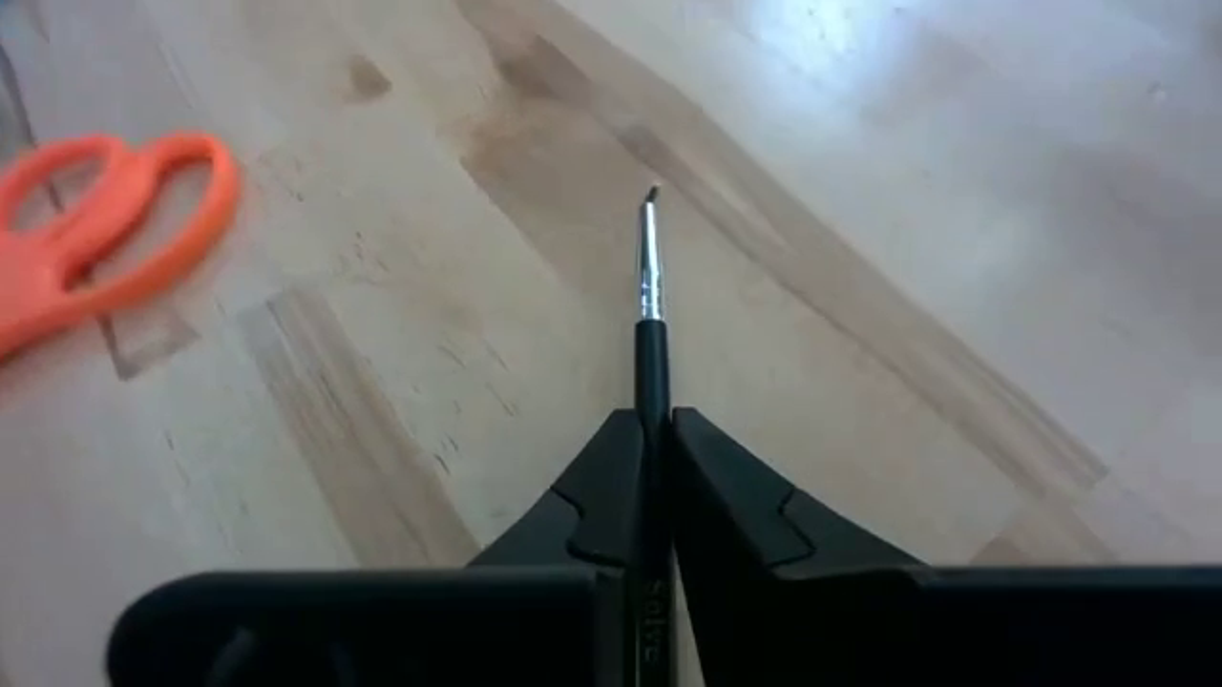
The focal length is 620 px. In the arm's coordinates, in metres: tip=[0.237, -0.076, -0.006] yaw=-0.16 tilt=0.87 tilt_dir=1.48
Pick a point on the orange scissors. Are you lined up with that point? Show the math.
Orange scissors: pixel (48, 254)
Where the gripper would land if it went straight down: (668, 471)
Error right in the picture: about -0.135 m
Error up in the picture: about 0.047 m
Picture right, in the arm's axes = (cos(yaw), sin(yaw)) = (cos(-0.16), sin(-0.16)) = (0.987, -0.159)
Picture up, in the arm's axes = (-sin(yaw), cos(yaw)) = (0.159, 0.987)
Move = error right * picture right + error up * picture up = -0.135 * (0.987, -0.159) + 0.047 * (0.159, 0.987) = (-0.126, 0.068) m
Target = tip + move = (0.237, -0.076) + (-0.126, 0.068) = (0.111, -0.008) m
Length of the move = sqrt((-0.126)^2 + 0.068^2) = 0.143 m
Lined up (within 0.02 m)? 0.143 >= 0.02, so no
